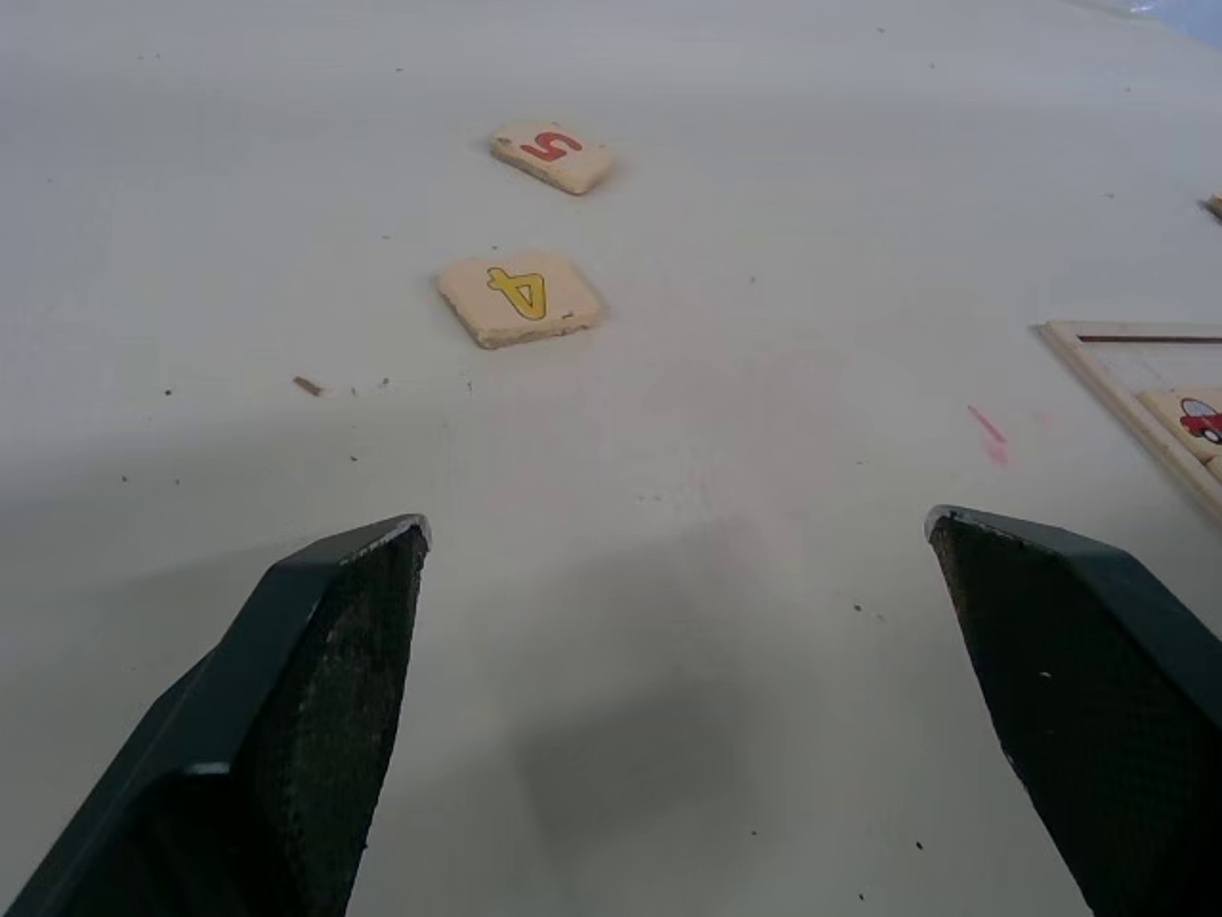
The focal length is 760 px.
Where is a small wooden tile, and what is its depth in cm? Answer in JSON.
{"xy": [524, 297], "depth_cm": 19.5}
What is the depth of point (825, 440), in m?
0.19
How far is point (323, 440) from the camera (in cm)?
15.4
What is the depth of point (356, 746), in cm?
7.5
